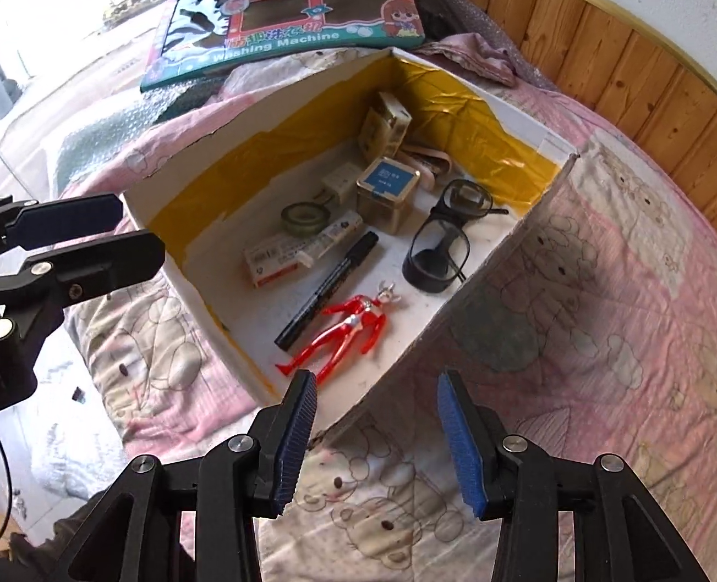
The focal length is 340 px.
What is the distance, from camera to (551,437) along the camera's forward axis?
0.242 metres

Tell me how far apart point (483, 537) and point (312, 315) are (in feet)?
0.785

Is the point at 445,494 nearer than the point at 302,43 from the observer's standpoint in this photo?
Yes

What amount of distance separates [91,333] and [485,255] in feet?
1.372

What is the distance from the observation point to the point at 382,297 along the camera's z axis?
29.0cm

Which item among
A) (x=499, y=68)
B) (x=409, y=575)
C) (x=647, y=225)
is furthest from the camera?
(x=499, y=68)

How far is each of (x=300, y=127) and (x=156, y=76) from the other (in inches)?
14.14

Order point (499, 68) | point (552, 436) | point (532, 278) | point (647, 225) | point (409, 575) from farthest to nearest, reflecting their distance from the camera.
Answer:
1. point (499, 68)
2. point (647, 225)
3. point (532, 278)
4. point (552, 436)
5. point (409, 575)

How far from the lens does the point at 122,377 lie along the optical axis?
0.848 feet

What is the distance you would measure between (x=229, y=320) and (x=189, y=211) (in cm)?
10.4

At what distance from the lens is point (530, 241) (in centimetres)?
33.1

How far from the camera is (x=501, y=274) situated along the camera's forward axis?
31.3 centimetres

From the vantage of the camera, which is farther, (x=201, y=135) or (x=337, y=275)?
(x=201, y=135)

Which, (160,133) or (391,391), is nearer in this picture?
(391,391)

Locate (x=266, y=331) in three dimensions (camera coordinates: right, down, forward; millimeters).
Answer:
(-80, 35, 285)

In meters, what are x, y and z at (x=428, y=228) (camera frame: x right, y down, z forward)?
(0.067, -0.060, 0.318)

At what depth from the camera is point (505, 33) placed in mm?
469

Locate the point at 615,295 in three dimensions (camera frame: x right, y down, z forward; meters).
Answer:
(0.288, 0.005, 0.302)

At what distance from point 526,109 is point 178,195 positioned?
51.3 centimetres

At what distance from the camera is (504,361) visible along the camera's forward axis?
0.900 feet

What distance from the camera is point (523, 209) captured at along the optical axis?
1.051ft

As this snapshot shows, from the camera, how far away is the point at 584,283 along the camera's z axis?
0.309 meters

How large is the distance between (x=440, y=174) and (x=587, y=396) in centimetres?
28.1
